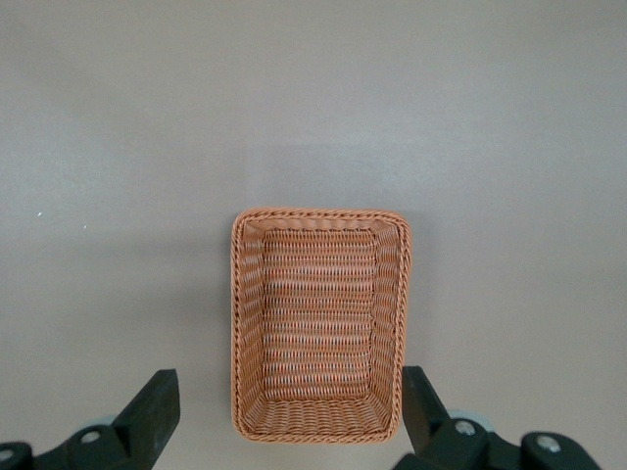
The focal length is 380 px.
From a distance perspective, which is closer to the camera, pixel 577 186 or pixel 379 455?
pixel 577 186

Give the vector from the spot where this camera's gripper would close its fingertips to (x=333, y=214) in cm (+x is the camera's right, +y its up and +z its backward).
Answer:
(3.5, 8.9, -35.6)

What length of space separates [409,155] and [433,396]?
1.586 feet

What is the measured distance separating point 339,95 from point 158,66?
0.267m

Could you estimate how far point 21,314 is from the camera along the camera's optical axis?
0.583 metres

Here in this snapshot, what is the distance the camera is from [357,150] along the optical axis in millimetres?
562

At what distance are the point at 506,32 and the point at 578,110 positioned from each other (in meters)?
0.156

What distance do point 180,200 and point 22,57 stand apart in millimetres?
304

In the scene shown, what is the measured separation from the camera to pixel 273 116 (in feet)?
1.821

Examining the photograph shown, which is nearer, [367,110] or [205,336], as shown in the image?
[367,110]

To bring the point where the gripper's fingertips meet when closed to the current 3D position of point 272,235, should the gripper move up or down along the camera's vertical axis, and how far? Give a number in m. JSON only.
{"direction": "up", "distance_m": 0.061}

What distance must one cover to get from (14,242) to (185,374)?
33.0cm

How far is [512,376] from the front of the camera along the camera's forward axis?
60.2 centimetres

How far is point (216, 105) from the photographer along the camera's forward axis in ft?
1.815

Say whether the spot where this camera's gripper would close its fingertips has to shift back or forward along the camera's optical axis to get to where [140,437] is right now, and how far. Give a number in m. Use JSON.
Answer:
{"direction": "back", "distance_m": 0.047}

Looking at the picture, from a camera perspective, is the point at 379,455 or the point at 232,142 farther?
the point at 379,455

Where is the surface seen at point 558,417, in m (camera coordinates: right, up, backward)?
(0.395, -0.294, -0.610)

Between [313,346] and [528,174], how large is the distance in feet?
1.377

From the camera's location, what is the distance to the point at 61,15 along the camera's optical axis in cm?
53.9

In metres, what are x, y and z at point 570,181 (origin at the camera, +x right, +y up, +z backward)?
(0.386, 0.083, -0.569)

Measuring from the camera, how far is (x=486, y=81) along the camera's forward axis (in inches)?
21.71

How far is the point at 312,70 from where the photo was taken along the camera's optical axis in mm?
549

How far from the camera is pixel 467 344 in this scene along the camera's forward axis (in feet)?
1.958

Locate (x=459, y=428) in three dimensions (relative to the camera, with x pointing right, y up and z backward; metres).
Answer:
(0.040, -0.053, -0.104)

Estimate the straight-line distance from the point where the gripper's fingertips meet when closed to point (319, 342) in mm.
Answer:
440
